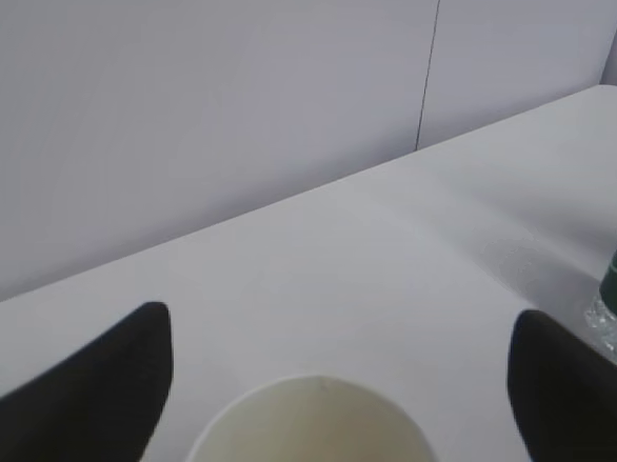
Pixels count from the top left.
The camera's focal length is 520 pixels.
- Looking at the gripper, is the paper cup off to its left or its right?
- left
- Given the gripper's current pointing direction, how far ahead of the fingertips is the paper cup in millimeters?
- about 25 millimeters
- How much do I need to move up or down, in my own frame, to center the gripper on the paper cup in millimeters?
- 51 millimeters down
